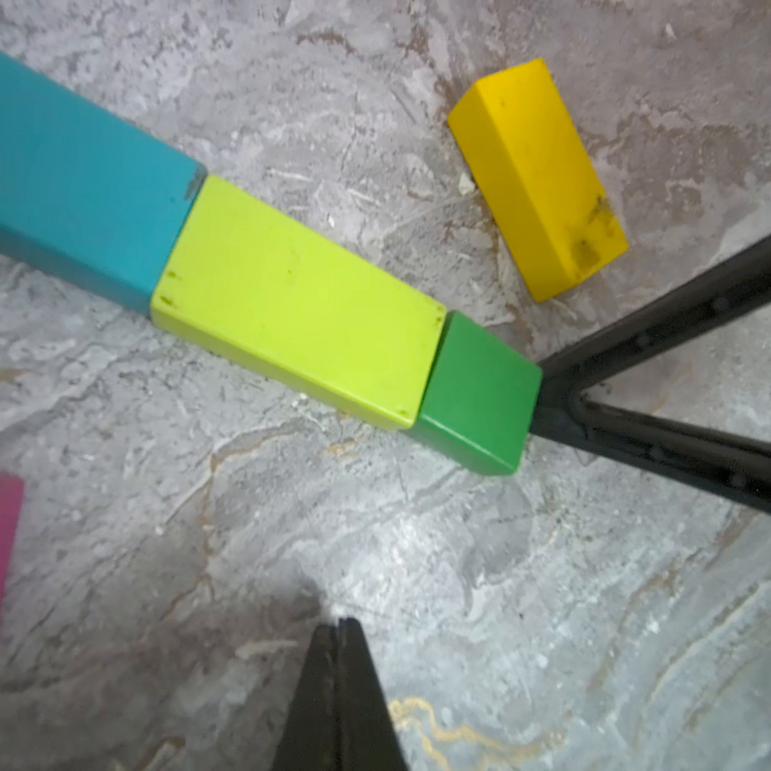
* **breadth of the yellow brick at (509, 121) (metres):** 0.032
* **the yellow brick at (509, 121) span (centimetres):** 5.8
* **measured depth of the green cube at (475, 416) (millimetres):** 101
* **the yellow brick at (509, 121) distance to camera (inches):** 4.6
